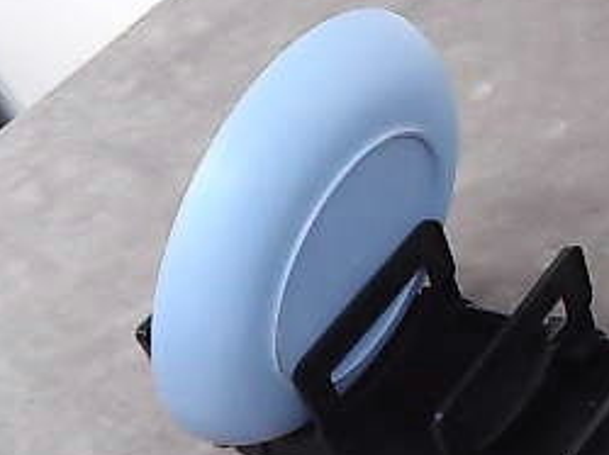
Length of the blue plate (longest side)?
About 186 millimeters

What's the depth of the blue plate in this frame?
About 420 millimeters

